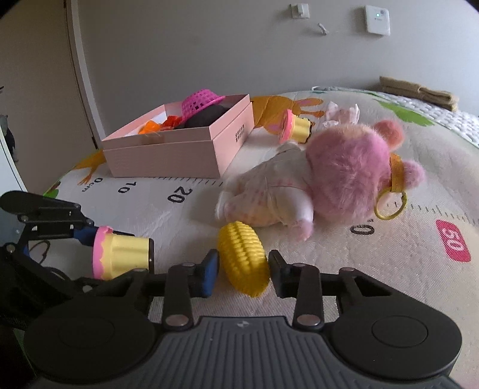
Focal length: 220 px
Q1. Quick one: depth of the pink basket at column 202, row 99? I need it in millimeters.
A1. 290 mm

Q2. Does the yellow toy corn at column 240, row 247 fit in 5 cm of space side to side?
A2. yes

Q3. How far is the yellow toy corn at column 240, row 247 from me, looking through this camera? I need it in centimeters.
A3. 13.4 cm

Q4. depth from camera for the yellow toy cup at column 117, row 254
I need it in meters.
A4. 0.128 m

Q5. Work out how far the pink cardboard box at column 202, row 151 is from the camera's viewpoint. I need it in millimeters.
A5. 258 mm

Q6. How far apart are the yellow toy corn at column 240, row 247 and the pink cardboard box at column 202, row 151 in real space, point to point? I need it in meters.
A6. 0.159 m

